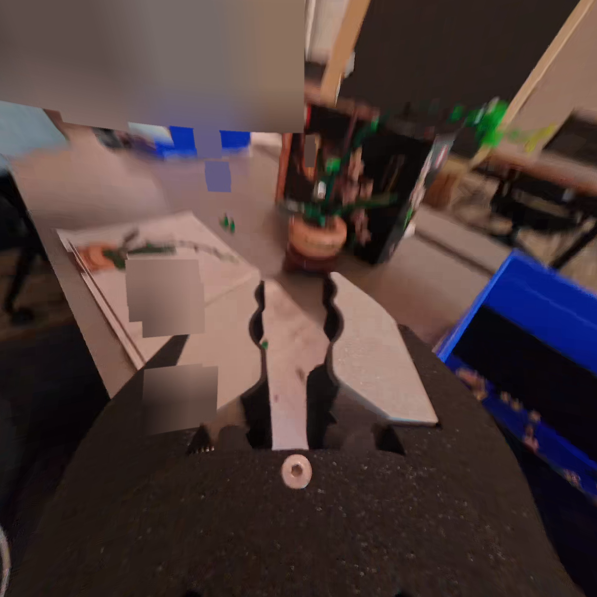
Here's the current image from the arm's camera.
Q1. Is the spot at (317, 214) more distant from the camera than 6in? (yes/no)
A1. Yes

Q2. Is the spot at (552, 169) more distant from the camera than 100in? (yes/no)
A2. No

Q3. Is the spot at (331, 314) more distant from the camera than 8in? (yes/no)
A3. No

Q4. Is the spot at (126, 215) more distant from the camera than 20in? (yes/no)
A4. No

